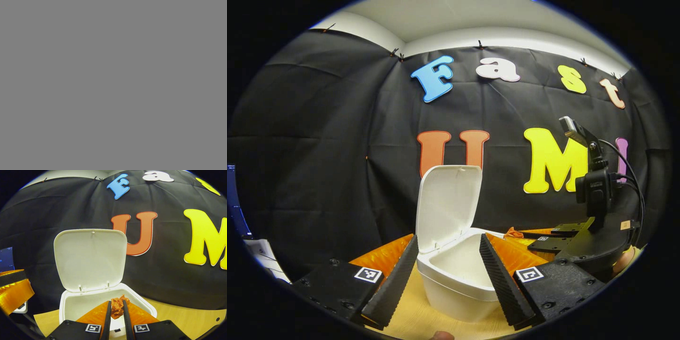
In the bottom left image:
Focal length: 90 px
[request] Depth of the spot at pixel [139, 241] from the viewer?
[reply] 49.0 cm
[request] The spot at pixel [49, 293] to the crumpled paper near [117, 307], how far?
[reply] 69.0 cm
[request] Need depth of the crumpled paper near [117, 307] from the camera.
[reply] 12.1 cm
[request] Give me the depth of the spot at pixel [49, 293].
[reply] 50.2 cm
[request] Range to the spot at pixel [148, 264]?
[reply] 45.5 cm
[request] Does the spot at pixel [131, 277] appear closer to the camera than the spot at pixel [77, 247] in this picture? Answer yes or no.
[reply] no
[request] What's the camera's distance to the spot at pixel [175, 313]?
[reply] 31.8 cm
